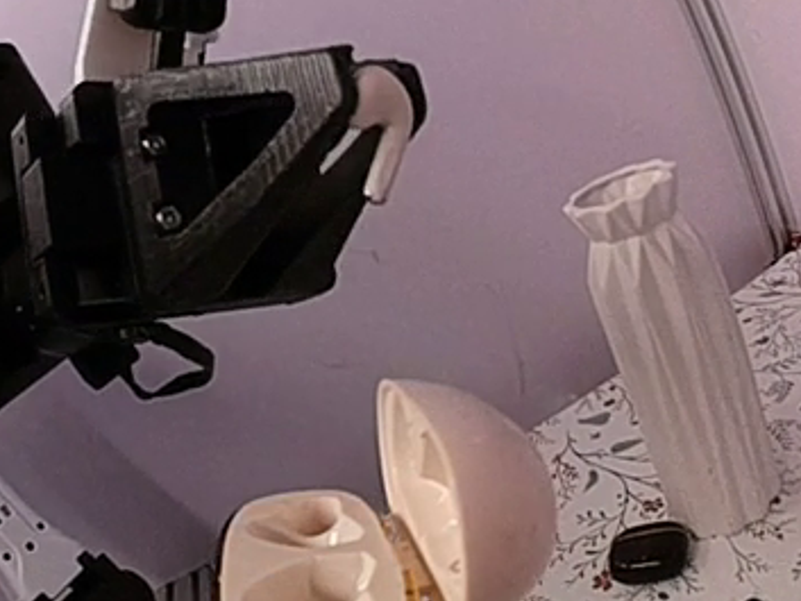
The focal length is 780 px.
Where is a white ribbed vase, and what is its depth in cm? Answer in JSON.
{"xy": [656, 282], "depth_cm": 40.0}
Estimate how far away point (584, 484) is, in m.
0.574
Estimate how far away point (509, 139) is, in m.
0.733
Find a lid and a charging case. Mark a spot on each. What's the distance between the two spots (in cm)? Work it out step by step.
Lid: at (468, 486), depth ≈ 7.9 cm
Charging case: at (327, 581), depth ≈ 8.0 cm
Gap in the image plane ≈ 1.9 cm
Depth gap = 8.0 − 7.9 = 0.1 cm
Total distance = √(gap in the image plane² + depth gap²) = √(1.9² + 0.1²) = 1.9 cm
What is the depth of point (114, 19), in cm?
23.9
